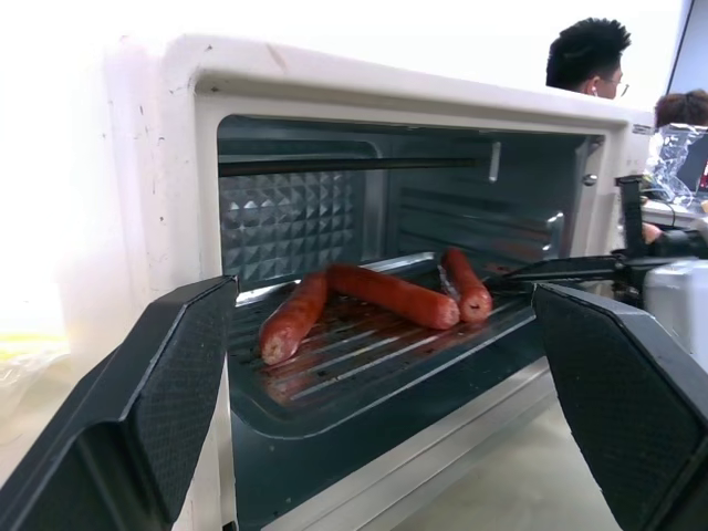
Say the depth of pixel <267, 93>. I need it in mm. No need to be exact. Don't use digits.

One hundred eleven millimetres

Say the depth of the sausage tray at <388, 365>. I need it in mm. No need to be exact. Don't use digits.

Two hundred twenty-four millimetres

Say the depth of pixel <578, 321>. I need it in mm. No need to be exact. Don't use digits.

Eighty-four millimetres

